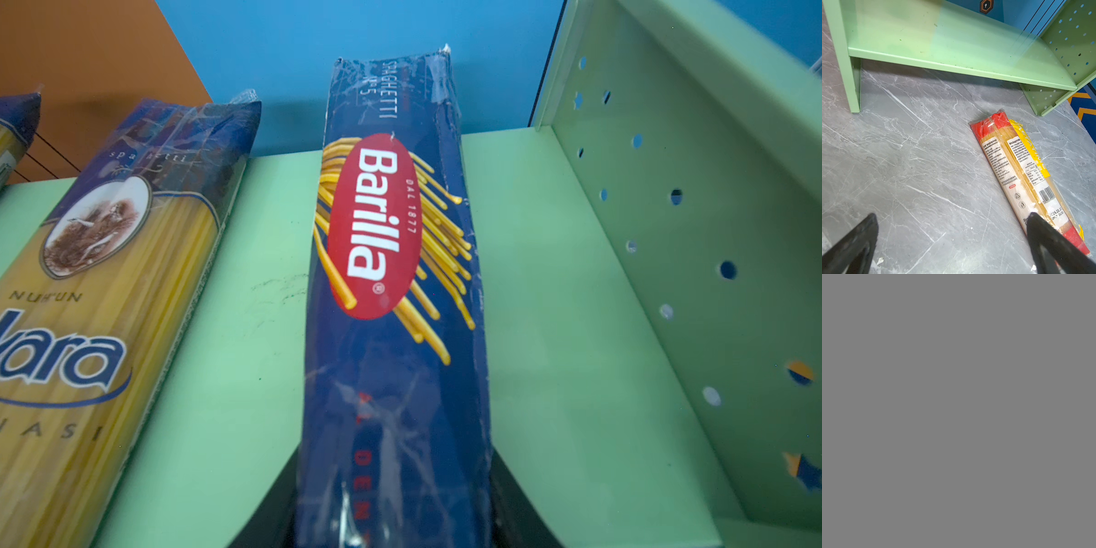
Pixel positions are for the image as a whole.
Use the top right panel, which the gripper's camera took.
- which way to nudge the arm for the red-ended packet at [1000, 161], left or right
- Right
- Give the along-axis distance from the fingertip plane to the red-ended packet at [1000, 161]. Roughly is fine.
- 0.19 m
